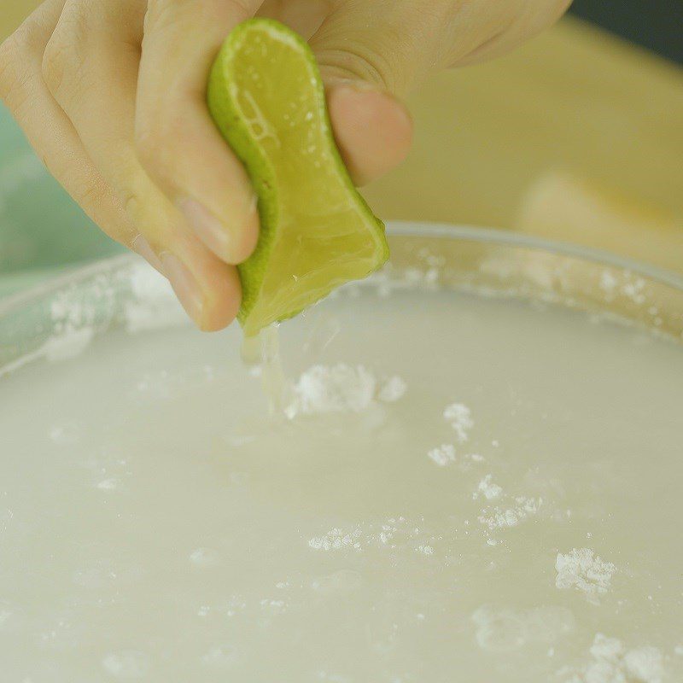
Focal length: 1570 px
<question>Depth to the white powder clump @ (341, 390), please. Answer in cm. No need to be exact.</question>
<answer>roughly 31 centimeters</answer>
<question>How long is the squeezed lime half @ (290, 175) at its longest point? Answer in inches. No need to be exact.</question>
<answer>roughly 2 inches</answer>
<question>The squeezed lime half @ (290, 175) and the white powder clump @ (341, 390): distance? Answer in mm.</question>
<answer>roughly 64 millimeters</answer>
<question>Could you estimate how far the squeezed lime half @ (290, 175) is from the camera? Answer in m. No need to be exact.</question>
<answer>roughly 0.26 meters</answer>
